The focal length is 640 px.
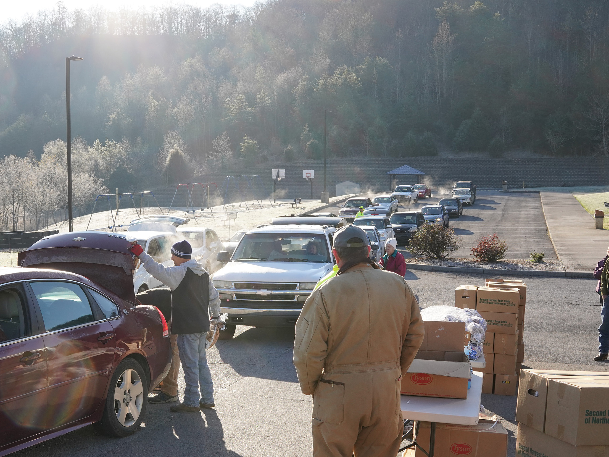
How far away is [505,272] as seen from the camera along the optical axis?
1918 cm

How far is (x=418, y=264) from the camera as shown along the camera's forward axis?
20791 millimetres

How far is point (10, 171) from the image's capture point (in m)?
45.9

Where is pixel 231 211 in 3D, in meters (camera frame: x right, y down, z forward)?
(-5.23, -1.23, 45.96)

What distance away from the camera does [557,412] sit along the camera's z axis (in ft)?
10.9

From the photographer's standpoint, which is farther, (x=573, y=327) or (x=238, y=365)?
(x=573, y=327)

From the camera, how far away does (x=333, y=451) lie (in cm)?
352

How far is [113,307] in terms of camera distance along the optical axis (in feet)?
19.7

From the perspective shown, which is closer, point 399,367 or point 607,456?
point 607,456

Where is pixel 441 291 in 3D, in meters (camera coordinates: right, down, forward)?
(3.30, 1.53, 15.48)

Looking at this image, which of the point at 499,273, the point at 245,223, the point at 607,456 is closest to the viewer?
the point at 607,456

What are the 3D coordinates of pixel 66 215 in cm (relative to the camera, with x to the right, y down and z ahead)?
(-1859, -102, 5008)

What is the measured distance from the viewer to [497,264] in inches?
824

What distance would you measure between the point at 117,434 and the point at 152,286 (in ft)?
22.3

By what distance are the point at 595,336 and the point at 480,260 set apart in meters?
10.9

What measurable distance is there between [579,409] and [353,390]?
1.15 meters

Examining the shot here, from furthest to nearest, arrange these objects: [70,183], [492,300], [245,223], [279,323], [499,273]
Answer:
[245,223], [70,183], [499,273], [279,323], [492,300]

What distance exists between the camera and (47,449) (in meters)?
5.52

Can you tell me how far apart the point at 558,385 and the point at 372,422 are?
39.7 inches

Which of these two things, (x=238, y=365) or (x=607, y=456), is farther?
(x=238, y=365)

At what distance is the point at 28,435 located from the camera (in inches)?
190

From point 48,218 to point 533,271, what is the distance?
122 feet

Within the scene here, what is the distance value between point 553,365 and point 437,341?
459 centimetres
